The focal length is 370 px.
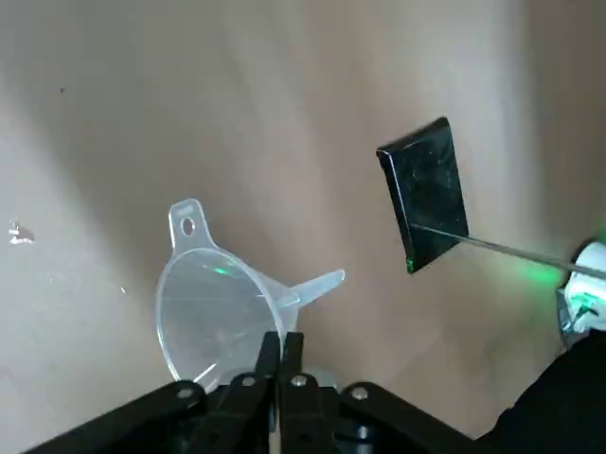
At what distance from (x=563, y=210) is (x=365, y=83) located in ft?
1.84

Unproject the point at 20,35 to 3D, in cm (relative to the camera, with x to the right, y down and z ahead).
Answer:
(-24.4, -16.9, 31.4)

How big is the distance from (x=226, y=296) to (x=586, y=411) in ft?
3.13

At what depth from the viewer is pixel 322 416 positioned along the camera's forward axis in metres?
0.09

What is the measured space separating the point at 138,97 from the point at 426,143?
0.38m

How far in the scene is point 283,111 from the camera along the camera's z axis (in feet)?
1.43

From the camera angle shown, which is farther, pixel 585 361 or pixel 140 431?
pixel 585 361

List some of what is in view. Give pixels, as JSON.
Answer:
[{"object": "glass funnel", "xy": [221, 304]}]

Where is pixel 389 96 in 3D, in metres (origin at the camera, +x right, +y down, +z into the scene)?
(0.116, -0.185, 0.500)

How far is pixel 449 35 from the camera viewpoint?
20.70 inches

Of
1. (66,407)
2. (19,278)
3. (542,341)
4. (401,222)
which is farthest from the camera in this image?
(542,341)

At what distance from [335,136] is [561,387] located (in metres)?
0.83

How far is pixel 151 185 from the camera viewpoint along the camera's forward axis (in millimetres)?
387

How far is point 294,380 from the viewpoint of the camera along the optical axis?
0.363ft

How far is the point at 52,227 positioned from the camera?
1.159ft

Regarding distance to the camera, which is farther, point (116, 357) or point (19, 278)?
point (116, 357)

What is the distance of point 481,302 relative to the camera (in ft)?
2.28

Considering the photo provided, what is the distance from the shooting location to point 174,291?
208 millimetres
